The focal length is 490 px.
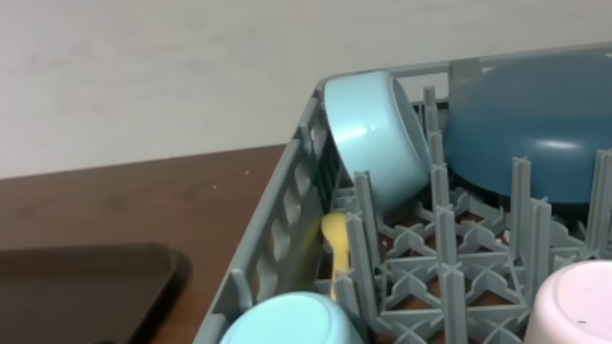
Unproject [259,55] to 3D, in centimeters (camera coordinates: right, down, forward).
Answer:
(-5.3, -13.6, 59.0)

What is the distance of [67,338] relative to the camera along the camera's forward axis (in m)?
0.383

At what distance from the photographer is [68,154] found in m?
0.691

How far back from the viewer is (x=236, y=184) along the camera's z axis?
56.4cm

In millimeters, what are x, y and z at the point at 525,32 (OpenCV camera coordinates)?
(245, -156, 533)

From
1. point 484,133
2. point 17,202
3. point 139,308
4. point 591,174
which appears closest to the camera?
point 591,174

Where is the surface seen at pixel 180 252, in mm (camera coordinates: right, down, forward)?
(-113, 74, 457)

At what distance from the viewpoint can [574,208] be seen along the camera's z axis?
1.107 ft

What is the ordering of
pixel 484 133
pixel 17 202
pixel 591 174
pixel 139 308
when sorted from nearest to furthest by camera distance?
pixel 591 174 → pixel 484 133 → pixel 139 308 → pixel 17 202

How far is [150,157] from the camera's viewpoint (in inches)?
26.54

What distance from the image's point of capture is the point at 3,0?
60.8 centimetres

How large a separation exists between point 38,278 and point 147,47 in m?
0.286

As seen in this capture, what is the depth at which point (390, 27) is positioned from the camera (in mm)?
553

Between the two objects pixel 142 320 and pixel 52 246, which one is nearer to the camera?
pixel 142 320

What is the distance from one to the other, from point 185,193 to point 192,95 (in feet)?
0.429

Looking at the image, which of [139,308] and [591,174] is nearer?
[591,174]

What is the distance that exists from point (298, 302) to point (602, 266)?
0.409 ft

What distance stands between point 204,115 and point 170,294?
0.285 m

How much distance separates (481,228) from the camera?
1.184ft

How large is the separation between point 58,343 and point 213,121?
329 mm

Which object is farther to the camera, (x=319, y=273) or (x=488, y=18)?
(x=488, y=18)

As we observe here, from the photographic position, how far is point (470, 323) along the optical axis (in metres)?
0.292

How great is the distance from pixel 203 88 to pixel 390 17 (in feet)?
0.786
